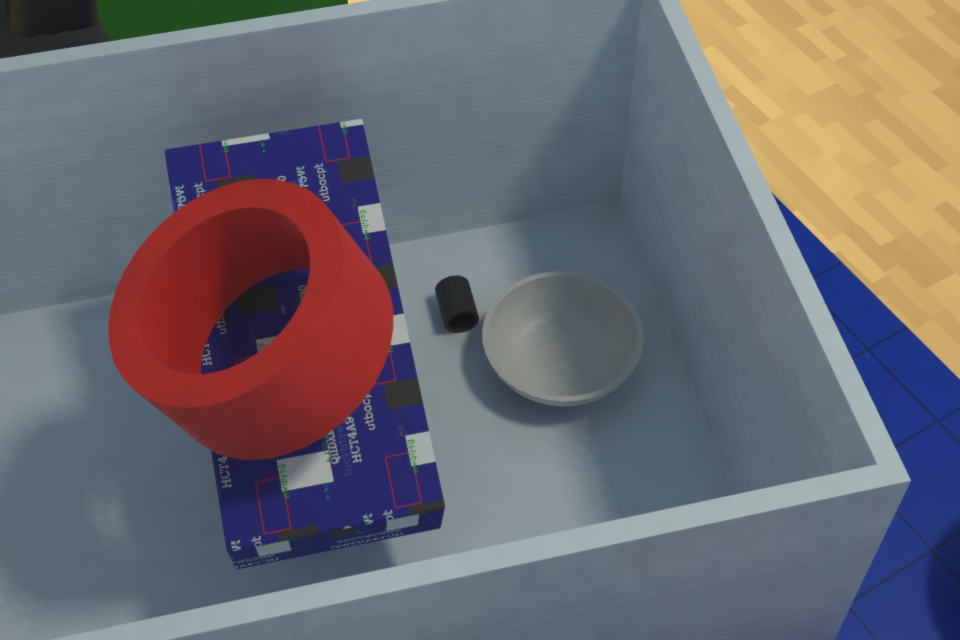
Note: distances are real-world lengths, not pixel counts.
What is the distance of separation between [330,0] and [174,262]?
2.666 feet

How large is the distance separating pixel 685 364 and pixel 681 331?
0.018 metres

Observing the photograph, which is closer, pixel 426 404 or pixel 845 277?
pixel 426 404

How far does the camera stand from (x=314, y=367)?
20.13 inches

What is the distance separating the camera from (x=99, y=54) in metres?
0.619

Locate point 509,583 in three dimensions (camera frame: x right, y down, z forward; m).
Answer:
(0.010, 0.092, 0.473)

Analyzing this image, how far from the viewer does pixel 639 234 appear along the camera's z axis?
2.470 feet

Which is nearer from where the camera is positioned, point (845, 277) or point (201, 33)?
point (201, 33)

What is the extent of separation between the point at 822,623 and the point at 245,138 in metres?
0.335

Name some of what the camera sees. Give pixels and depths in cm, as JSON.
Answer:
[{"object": "cap", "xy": [456, 304], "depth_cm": 71.7}]

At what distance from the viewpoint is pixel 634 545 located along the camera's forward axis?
47.1cm

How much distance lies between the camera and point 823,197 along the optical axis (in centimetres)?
178.9

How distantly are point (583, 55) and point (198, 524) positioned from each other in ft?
0.989

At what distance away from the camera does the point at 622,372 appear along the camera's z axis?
0.695 meters

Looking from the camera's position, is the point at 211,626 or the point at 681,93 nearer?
the point at 211,626

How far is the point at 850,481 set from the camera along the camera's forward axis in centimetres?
48.1

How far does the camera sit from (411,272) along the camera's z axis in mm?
755

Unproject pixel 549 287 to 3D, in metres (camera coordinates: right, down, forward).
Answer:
(0.037, -0.017, 0.725)
